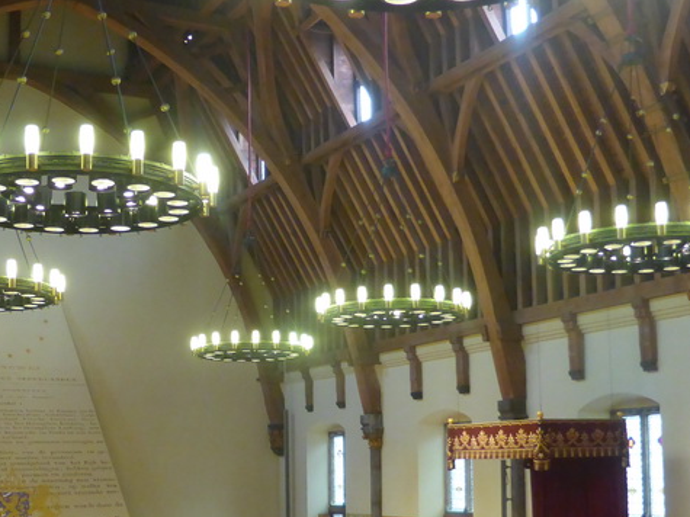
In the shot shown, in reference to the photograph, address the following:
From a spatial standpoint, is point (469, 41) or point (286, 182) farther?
point (286, 182)

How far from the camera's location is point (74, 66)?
21.7 metres

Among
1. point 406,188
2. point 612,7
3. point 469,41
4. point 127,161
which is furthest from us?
point 406,188

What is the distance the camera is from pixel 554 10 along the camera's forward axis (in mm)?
12983

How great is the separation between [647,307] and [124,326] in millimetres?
11360

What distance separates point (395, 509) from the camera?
1912 cm

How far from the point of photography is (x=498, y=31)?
14.2 metres

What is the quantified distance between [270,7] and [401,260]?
463cm

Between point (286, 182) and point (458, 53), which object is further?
point (286, 182)

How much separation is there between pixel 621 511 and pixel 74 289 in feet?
39.4

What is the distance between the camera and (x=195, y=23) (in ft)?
61.2

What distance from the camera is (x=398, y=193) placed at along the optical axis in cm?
1751

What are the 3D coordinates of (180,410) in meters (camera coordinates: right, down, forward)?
(-3.38, 3.12, 22.02)

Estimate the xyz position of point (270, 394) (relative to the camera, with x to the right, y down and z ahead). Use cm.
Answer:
(-156, 287, 2264)

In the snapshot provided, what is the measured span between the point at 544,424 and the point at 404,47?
5.82 metres

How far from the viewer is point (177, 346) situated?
2217cm

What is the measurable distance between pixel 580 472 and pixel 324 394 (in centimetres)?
849

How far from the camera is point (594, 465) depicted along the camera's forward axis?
1398 cm

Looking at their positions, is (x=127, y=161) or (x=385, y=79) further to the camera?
(x=385, y=79)

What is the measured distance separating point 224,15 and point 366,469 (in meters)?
8.57

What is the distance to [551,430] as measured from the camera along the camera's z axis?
13030 mm

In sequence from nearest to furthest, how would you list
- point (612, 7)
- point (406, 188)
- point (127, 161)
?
point (127, 161), point (612, 7), point (406, 188)

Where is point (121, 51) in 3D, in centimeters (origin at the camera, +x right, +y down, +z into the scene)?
(-446, -409, 2184)
